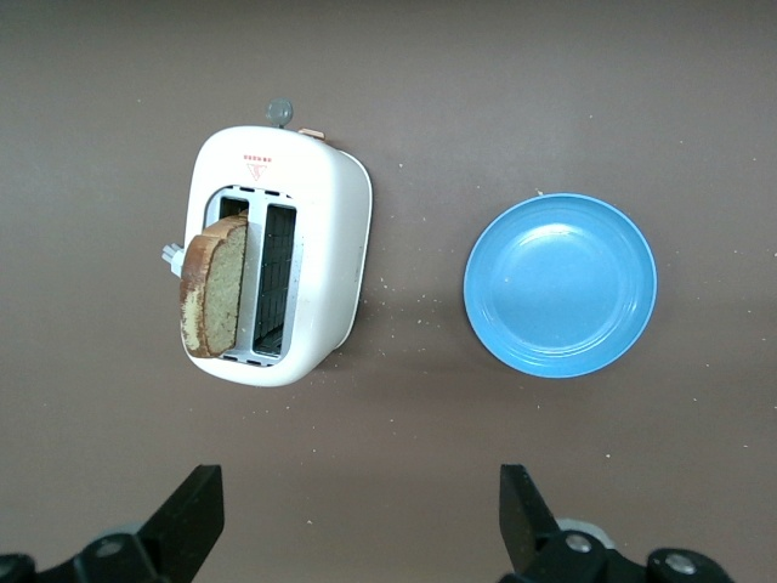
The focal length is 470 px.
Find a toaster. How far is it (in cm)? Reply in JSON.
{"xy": [304, 191], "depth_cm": 37.8}
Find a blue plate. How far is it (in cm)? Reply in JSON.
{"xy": [562, 282], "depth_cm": 51.4}
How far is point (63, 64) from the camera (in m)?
0.554
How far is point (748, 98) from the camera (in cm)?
47.1
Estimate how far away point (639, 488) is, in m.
0.547
